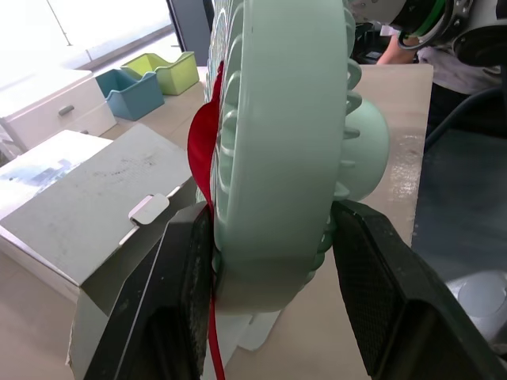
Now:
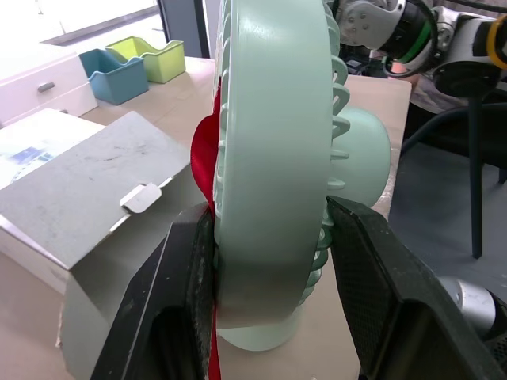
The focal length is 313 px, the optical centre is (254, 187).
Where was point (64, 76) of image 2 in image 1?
[82, 98]
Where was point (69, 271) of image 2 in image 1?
[80, 287]
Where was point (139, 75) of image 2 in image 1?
[154, 89]
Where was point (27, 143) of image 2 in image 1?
[46, 165]
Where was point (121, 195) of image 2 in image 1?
[130, 208]
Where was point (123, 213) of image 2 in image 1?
[131, 225]
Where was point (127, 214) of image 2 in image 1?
[136, 227]
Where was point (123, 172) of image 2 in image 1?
[131, 185]
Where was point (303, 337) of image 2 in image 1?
[326, 345]
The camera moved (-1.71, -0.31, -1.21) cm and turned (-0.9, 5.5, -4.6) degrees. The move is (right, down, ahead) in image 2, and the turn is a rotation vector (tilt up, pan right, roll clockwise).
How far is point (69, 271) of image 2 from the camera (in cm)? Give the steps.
Match in image 1: (80, 287)
Lens distortion: small
With the camera's turn undone = (80, 287) rotated by (0.9, -5.5, 4.6) degrees = (31, 271)
Disparity in x = 31 - 69 = -38 px
Pixels from centre = 31 - 254 = -223 px
Depth = (focal length * move right - pixels from centre * move ahead) / disparity = (313 * (-1.71) - (-223) * (-1.21)) / (-38) = (-535.23 - 269.83) / (-38) = -805.06 / (-38) = 21.2 cm
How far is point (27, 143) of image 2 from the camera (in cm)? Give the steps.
Match in image 1: (46, 165)
Lens distortion: small
With the camera's turn undone = (46, 165) rotated by (0.9, -5.5, 4.6) degrees = (2, 139)
Disparity in x = 2 - 27 = -25 px
Pixels from centre = 2 - 254 = -252 px
Depth = (focal length * move right - pixels from centre * move ahead) / disparity = (313 * (-1.71) - (-252) * (-1.21)) / (-25) = (-535.23 - 304.92) / (-25) = -840.15 / (-25) = 33.6 cm
